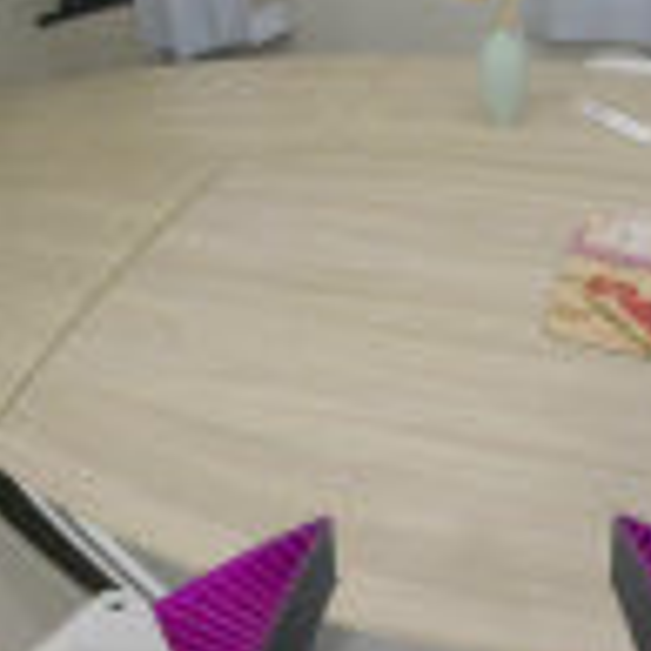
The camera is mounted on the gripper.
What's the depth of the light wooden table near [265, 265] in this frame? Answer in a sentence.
Measured from the camera, the light wooden table near [265, 265] is 0.599 m away.

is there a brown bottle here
no

